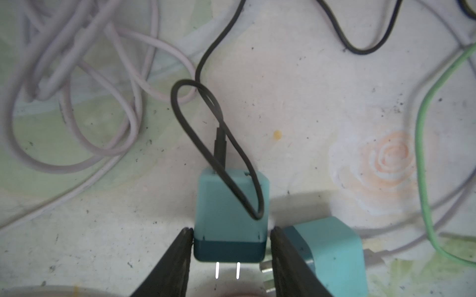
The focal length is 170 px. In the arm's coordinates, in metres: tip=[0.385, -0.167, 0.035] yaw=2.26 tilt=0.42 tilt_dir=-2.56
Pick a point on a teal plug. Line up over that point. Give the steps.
Teal plug: at (229, 205)
Going straight down, the gripper lands at: (230, 239)
Offset right in the image ≈ -0.001 m
Offset up in the image ≈ 0.019 m
Image right, in the arm's axes = (cos(yaw), sin(yaw)) = (cos(2.26), sin(2.26)) = (-0.636, 0.772)
Image up, in the arm's axes = (-sin(yaw), cos(yaw)) = (-0.772, -0.636)
Move = offset right × image right + offset up × image up = -0.001 × (-0.636, 0.772) + 0.019 × (-0.772, -0.636) = (-0.014, -0.013) m
Goal = tip + move = (0.385, -0.167) + (-0.014, -0.013) = (0.371, -0.180) m
Length of the move = √((-0.014)² + (-0.013)²) = 0.019 m
Lined up before moving (within 0.02 m)? 0.019 < 0.02, so yes
